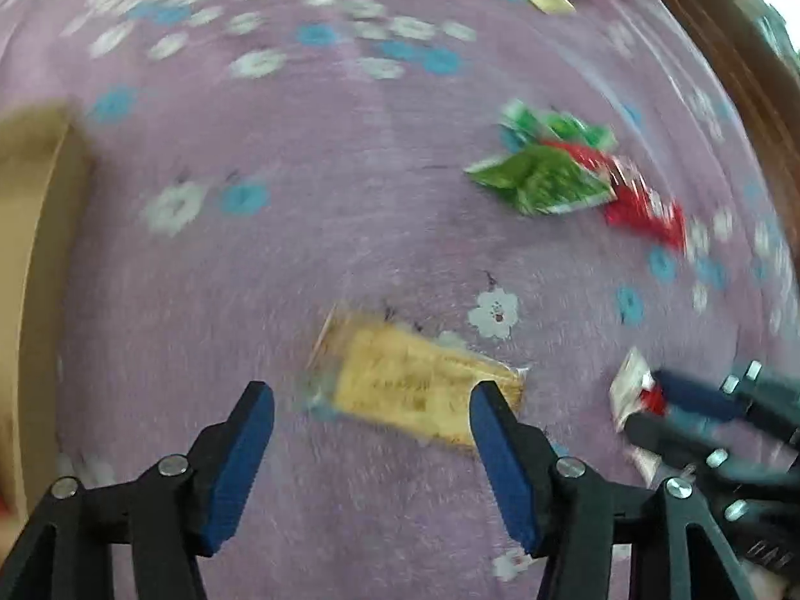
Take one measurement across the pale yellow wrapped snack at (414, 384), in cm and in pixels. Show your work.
True span: about 3.9 cm
Edge pixels: (401, 431), (428, 337)
Apparent span = sqrt((428 - 401)^2 + (431 - 337)^2) = 98 px
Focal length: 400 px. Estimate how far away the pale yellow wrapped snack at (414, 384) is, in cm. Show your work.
Depth = focal length * true span / apparent span = 400 * 3.9 / 98 = 15.9 cm
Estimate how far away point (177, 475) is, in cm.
6.8
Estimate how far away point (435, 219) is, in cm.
17.3
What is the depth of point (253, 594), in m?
0.117
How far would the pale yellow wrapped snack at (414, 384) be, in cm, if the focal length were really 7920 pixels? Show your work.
Depth = focal length * true span / apparent span = 7920 * 3.9 / 98 = 315.2 cm
